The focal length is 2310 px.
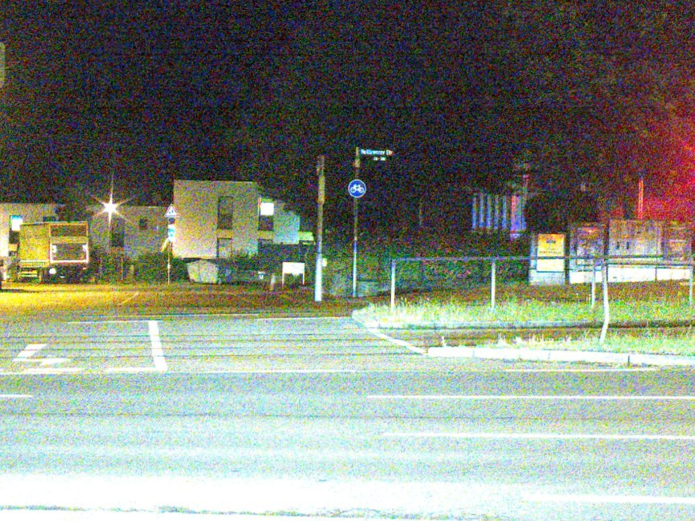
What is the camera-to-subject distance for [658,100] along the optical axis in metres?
51.3

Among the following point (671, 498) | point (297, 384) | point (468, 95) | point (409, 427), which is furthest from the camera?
point (468, 95)

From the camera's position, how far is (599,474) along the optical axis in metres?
15.0

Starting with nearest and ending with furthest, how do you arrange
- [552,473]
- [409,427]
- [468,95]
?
1. [552,473]
2. [409,427]
3. [468,95]

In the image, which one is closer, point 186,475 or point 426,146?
point 186,475

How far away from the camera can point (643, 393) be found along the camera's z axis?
2070 centimetres

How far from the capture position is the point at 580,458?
1572cm

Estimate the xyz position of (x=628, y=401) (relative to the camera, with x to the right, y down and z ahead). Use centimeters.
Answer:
(245, 122, 2021)

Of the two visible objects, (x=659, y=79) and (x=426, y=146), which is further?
(x=426, y=146)

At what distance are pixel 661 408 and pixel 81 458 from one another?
604cm

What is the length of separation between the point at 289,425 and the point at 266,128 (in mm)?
58309

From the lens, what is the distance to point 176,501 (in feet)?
43.2

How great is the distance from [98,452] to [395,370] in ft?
27.7

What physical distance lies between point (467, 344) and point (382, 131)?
1200 inches

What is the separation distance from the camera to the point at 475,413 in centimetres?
1914

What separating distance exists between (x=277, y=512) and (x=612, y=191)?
5146 cm

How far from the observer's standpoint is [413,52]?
58.8m

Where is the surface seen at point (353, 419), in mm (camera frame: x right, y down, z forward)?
(48, 1256, 18375)

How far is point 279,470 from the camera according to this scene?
14.7 m

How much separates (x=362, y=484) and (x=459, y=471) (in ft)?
2.84

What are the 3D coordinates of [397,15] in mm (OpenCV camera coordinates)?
(1270, -6186, 58593)

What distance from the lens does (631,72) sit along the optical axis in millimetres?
51170
